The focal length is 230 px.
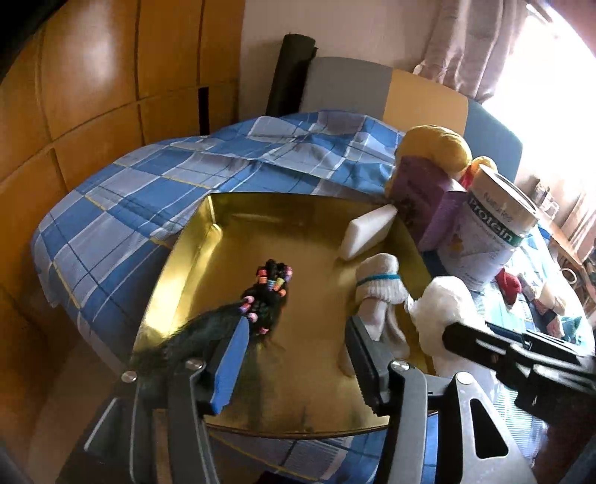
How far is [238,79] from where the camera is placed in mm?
1034

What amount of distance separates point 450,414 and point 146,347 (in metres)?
0.203

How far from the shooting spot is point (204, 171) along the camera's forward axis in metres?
0.444

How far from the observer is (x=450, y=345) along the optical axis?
103mm

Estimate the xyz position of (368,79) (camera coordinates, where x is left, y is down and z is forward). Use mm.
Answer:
(-316, -785, 724)

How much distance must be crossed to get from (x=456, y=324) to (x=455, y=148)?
0.889 feet

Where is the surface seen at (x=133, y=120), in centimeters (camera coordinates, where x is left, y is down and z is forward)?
(61.2, -52.9, 57.5)

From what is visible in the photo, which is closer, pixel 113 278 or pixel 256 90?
pixel 113 278

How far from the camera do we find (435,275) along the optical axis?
29.5cm

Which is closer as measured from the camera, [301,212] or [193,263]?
[193,263]

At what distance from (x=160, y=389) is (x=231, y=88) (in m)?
1.462

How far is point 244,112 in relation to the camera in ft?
3.934

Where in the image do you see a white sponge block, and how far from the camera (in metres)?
(367, 233), 0.262 metres

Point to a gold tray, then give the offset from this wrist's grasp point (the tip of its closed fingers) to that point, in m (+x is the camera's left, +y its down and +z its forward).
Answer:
[309, 220], offset (-0.021, -0.092, 0.197)

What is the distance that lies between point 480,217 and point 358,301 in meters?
0.210

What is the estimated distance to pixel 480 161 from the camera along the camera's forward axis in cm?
26.0

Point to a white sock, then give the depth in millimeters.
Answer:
(378, 294), 208 millimeters

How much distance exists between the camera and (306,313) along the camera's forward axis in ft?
0.777

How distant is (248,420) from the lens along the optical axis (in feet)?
0.514

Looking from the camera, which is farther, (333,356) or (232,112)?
(232,112)
